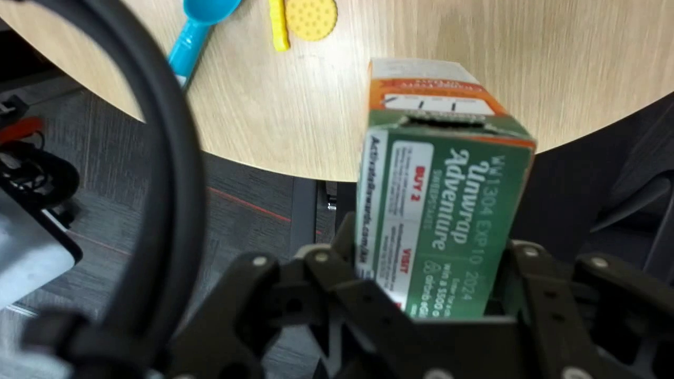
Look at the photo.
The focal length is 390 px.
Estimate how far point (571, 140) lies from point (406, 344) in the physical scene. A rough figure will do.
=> 39 centimetres
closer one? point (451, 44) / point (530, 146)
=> point (530, 146)
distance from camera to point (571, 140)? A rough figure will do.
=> 39 centimetres
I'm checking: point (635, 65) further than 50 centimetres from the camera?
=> no
